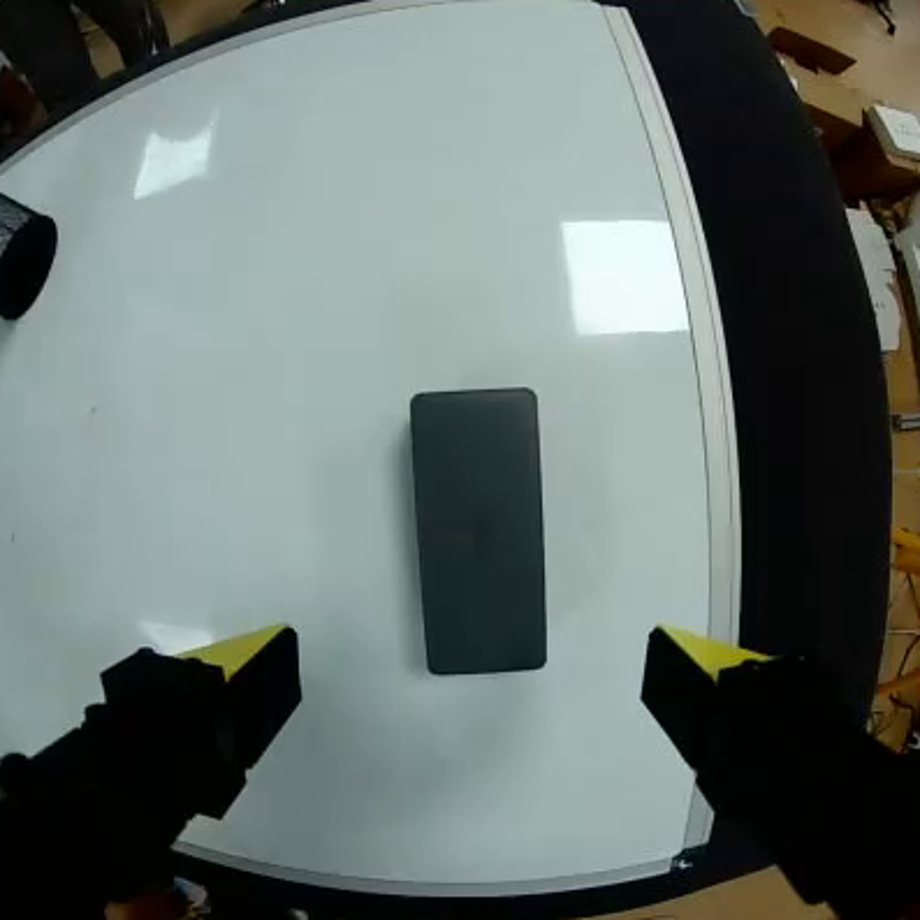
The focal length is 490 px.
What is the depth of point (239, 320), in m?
0.22
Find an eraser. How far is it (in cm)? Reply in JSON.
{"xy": [476, 524], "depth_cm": 17.7}
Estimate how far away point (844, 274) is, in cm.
20.8
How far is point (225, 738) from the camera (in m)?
0.07
